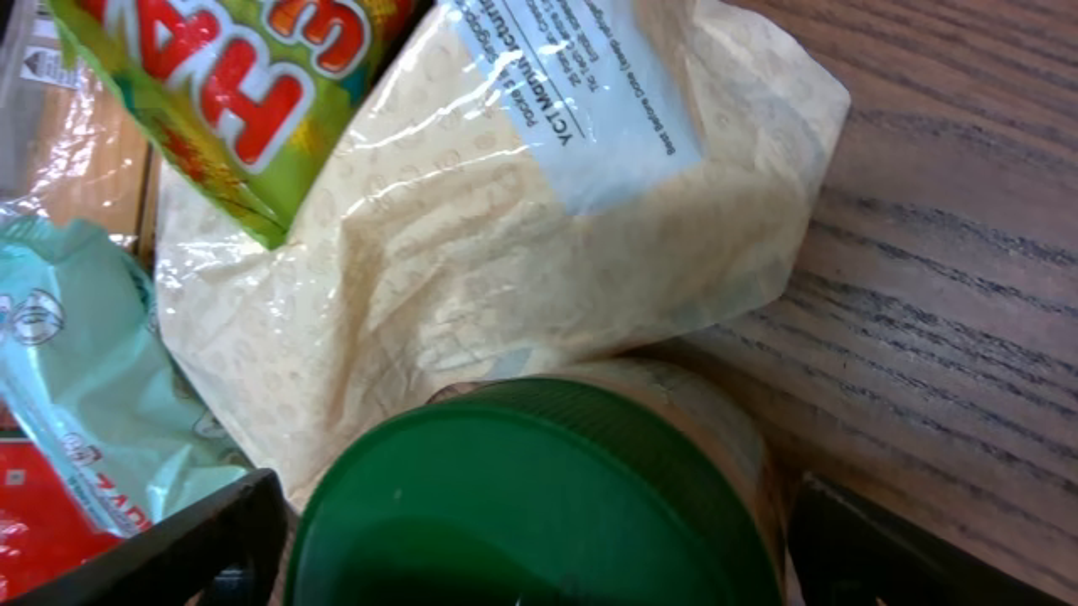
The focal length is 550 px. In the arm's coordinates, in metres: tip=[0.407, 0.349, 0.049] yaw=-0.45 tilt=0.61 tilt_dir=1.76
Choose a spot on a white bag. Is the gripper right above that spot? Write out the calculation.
White bag: pixel (556, 211)
Going straight down, the gripper lands at: (533, 501)
Error right in the picture ≈ -0.001 m
Error up in the picture ≈ 0.054 m
Picture right, in the arm's axes = (cos(yaw), sin(yaw)) = (cos(-0.45), sin(-0.45)) = (0.900, -0.435)
Picture up, in the arm's axes = (-sin(yaw), cos(yaw)) = (0.435, 0.900)
Move = error right × picture right + error up × picture up = -0.001 × (0.900, -0.435) + 0.054 × (0.435, 0.900) = (0.023, 0.049) m
Target = tip + move = (0.407, 0.349) + (0.023, 0.049) = (0.430, 0.398) m
Distance to move = √(0.023² + 0.049²) = 0.054 m
Lined up (within 0.02 m)? 0.054 ≥ 0.02, so no
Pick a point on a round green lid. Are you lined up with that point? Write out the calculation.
Round green lid: pixel (526, 495)
Going straight down, the gripper lands at: (533, 501)
Error right in the picture ≈ 0.013 m
Error up in the picture ≈ 0.011 m
Picture right, in the arm's axes = (cos(yaw), sin(yaw)) = (cos(-0.45), sin(-0.45)) = (0.900, -0.435)
Picture up, in the arm's axes = (-sin(yaw), cos(yaw)) = (0.435, 0.900)
Move = error right × picture right + error up × picture up = 0.013 × (0.900, -0.435) + 0.011 × (0.435, 0.900) = (0.016, 0.004) m
Target = tip + move = (0.407, 0.349) + (0.016, 0.004) = (0.423, 0.353) m
Distance to move = √(0.016² + 0.004²) = 0.016 m
Lined up (within 0.02 m)? 0.016 < 0.02, so yes
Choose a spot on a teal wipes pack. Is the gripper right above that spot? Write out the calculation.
Teal wipes pack: pixel (140, 451)
Going straight down, the gripper lands at: (533, 501)
Error right in the picture ≈ -0.126 m
Error up in the picture ≈ -0.006 m (as if seen from straight overhead; perspective puts the point's pixel above the landing spot)
Picture right, in the arm's axes = (cos(yaw), sin(yaw)) = (cos(-0.45), sin(-0.45)) = (0.900, -0.435)
Picture up, in the arm's axes = (-sin(yaw), cos(yaw)) = (0.435, 0.900)
Move = error right × picture right + error up × picture up = -0.126 × (0.900, -0.435) + (-0.006) × (0.435, 0.900) = (-0.116, 0.049) m
Target = tip + move = (0.407, 0.349) + (-0.116, 0.049) = (0.291, 0.398) m
Distance to move = √((-0.116)² + 0.049²) = 0.126 m
Lined up (within 0.02 m)? 0.126 ≥ 0.02, so no
